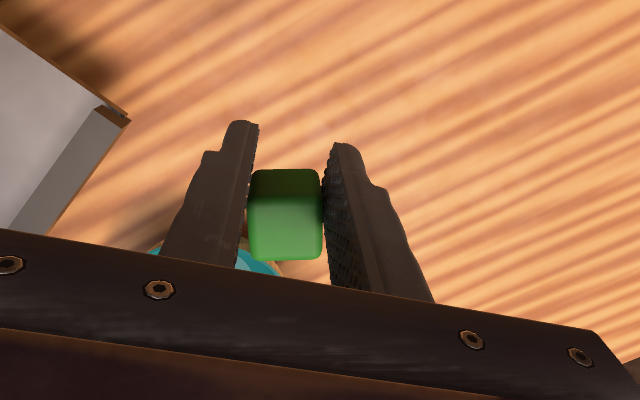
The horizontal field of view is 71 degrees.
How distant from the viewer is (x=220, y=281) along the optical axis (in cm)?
7.2

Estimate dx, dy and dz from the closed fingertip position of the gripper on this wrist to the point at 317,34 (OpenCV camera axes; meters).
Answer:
(0.010, -0.100, 0.134)

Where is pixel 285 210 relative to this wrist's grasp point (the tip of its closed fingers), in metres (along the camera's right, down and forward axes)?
(0.000, 0.020, -0.023)

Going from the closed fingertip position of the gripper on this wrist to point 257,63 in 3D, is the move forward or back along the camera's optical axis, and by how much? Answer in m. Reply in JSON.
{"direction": "forward", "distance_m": 0.141}

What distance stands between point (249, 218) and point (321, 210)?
0.03 m

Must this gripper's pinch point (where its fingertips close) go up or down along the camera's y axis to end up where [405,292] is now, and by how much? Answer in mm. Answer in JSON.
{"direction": "down", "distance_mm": 37}

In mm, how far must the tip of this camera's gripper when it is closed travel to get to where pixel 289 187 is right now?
20

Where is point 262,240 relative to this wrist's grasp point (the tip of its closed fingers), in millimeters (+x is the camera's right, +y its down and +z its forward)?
(-9, 31, -18)

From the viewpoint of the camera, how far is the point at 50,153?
0.28 m

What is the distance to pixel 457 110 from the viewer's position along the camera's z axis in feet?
1.15

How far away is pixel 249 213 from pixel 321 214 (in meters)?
0.03

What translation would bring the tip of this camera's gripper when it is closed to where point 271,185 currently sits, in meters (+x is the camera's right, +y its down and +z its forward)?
(-0.006, 0.011, -0.015)

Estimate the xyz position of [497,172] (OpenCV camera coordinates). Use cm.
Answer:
(14.8, -2.3, 37.8)

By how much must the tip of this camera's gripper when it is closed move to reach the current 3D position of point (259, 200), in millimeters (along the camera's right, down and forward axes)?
(-9, 17, -24)

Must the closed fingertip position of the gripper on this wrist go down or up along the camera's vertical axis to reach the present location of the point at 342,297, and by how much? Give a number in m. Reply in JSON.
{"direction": "down", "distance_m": 0.033}

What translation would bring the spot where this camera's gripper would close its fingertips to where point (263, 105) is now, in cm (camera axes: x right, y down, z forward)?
(-3.0, -5.5, 15.6)

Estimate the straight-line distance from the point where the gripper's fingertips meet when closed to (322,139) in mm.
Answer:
174

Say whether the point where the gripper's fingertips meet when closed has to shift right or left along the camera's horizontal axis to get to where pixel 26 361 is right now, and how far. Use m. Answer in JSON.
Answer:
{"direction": "left", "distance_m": 0.021}

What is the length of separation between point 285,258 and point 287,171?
0.04 meters

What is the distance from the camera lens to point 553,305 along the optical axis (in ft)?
1.48
